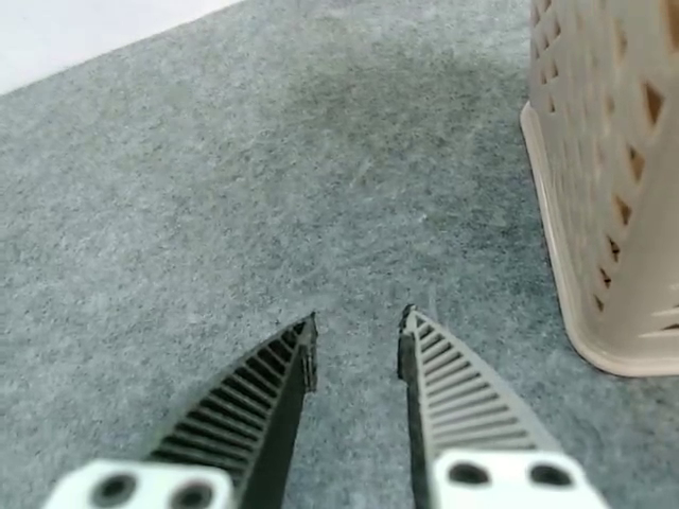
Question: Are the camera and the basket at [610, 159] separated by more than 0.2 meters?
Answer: No.

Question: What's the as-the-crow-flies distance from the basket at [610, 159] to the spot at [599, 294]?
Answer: Going straight from the basket at [610, 159] to the spot at [599, 294] covers 0.043 meters.

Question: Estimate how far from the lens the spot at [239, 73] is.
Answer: Seen from the camera, the spot at [239, 73] lies at a depth of 0.321 meters.

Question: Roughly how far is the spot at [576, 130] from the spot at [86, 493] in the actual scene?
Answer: The spot at [576, 130] and the spot at [86, 493] are 0.147 meters apart.

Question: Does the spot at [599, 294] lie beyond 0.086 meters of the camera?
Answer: Yes.

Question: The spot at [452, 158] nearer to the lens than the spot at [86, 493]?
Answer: No.

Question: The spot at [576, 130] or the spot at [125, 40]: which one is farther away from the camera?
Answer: Between the spot at [576, 130] and the spot at [125, 40], the more distant from the lens is the spot at [125, 40].

